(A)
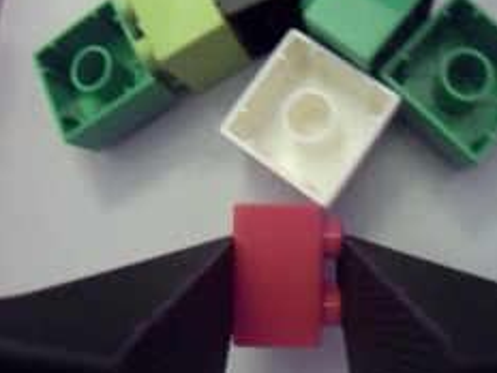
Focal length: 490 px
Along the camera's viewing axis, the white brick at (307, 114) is 11.4 centimetres out.
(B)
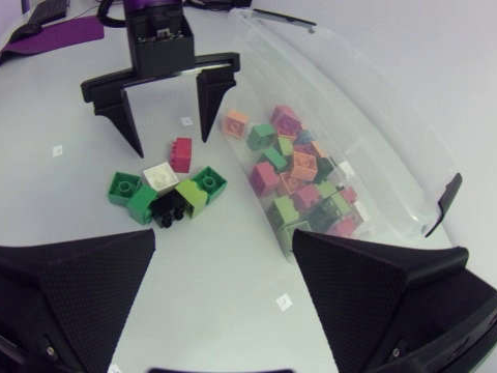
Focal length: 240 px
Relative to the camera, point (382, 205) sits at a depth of 11.7 centimetres.
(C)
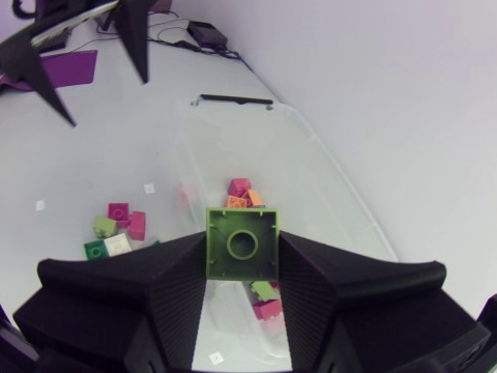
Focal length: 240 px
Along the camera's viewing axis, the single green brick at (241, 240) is 10.2 centimetres out.
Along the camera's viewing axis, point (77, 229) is 27.8 centimetres out.
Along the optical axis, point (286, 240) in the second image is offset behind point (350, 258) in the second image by 19.6 centimetres.
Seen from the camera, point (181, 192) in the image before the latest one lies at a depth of 23.9 centimetres.
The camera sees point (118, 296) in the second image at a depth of 6.7 centimetres.
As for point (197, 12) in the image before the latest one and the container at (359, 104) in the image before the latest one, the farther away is point (197, 12) in the image before the latest one.
